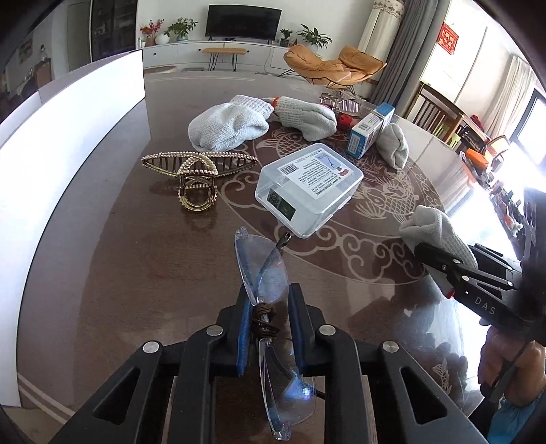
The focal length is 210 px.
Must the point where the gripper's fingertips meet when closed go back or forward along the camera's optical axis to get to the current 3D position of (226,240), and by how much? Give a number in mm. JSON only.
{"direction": "forward", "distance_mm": 21}

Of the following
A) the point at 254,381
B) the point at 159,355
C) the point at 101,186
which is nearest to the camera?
the point at 159,355

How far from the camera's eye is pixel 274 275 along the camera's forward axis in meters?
0.125

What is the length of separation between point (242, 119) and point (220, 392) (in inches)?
8.58

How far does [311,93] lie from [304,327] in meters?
0.474

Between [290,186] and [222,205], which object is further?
[222,205]

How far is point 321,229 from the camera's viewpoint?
0.570 feet

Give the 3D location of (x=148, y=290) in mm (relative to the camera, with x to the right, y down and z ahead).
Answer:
(-79, 35, 120)

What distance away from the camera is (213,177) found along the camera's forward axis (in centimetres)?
14.5

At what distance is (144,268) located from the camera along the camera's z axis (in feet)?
0.417

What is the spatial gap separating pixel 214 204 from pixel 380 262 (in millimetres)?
152

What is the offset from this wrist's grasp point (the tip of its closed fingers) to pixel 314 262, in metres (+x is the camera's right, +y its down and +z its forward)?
(0.035, -0.016, 0.025)

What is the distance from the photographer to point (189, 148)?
201 mm

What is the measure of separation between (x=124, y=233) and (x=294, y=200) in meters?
0.133

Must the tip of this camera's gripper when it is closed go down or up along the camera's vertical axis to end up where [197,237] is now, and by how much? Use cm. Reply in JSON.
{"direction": "up", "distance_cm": 3.5}

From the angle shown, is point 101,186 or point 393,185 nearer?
point 101,186

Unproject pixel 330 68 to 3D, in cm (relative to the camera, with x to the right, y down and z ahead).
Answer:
(48.1, -130.5, 118.4)

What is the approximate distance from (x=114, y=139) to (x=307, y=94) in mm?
377

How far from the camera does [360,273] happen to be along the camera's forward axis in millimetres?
157

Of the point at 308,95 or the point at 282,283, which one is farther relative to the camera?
the point at 308,95

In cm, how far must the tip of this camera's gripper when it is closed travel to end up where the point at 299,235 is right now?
5.2

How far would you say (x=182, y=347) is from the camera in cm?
7.2

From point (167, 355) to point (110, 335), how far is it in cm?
7.3

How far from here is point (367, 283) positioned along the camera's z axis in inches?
6.04

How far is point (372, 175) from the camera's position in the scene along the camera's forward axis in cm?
23.9

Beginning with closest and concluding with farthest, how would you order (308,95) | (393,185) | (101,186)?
1. (101,186)
2. (393,185)
3. (308,95)

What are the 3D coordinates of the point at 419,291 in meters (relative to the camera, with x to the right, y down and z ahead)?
(0.145, 0.051, 0.158)
